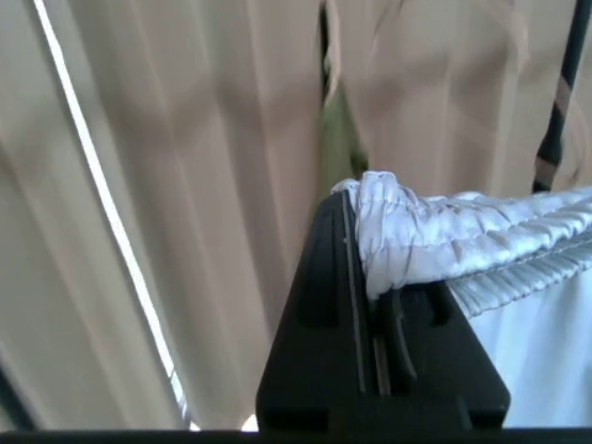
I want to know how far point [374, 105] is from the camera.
634 millimetres
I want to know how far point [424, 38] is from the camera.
613 millimetres
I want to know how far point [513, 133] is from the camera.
753 millimetres
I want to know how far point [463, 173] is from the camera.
760 millimetres
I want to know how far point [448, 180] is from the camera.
756 millimetres
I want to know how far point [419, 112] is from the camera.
670 millimetres
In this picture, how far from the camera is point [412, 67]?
628 millimetres
